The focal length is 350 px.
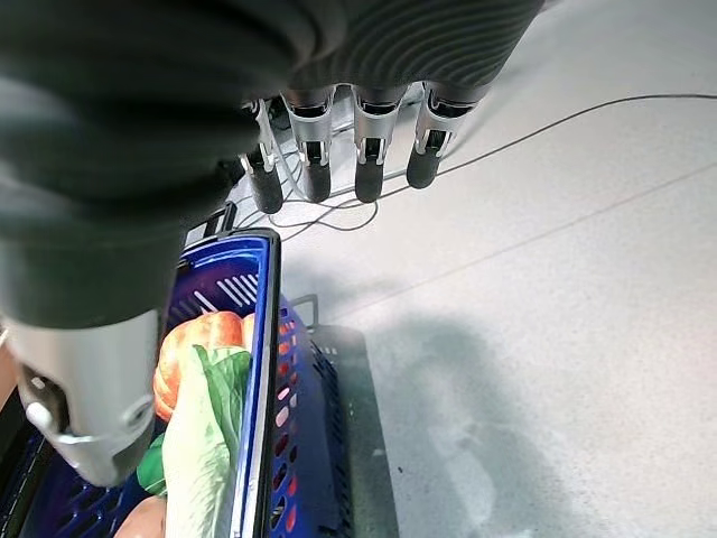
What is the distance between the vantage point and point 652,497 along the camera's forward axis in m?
0.463

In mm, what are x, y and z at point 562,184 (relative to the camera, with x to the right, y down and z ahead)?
(498, -233, 819)

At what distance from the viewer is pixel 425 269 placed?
32.81 inches

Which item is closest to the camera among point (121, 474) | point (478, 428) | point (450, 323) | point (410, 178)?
point (121, 474)

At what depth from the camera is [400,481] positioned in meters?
0.595

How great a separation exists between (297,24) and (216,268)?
0.499 metres

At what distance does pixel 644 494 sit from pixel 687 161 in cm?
65.8

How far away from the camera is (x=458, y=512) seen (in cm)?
54.1

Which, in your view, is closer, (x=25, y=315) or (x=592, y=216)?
(x=25, y=315)

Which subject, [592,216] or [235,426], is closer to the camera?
[235,426]

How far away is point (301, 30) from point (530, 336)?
2.257 feet

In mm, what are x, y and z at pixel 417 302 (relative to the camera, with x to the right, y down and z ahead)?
(162, 35, 788)

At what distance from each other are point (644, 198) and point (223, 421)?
86.3 cm

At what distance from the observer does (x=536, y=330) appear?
0.651m

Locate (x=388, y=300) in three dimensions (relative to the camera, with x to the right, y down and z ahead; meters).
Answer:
(0.101, 0.034, 0.822)

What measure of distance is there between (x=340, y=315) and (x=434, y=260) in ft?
0.849

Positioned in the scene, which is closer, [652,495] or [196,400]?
[196,400]

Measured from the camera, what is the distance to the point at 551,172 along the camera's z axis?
0.851 metres

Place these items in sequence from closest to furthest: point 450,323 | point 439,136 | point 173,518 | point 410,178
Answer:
point 439,136
point 410,178
point 173,518
point 450,323

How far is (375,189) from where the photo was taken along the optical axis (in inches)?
7.65

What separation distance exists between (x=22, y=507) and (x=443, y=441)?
55.4 centimetres

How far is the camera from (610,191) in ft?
2.495

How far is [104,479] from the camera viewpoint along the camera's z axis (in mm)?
86
